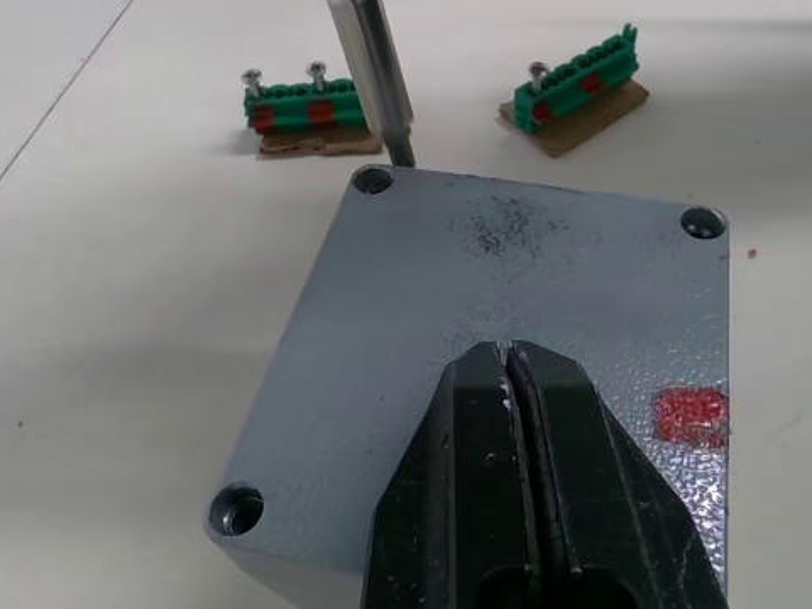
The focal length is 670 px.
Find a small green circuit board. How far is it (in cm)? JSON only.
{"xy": [606, 66], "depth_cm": 21.5}
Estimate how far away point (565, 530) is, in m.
0.06
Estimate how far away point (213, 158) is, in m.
0.23
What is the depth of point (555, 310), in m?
0.11
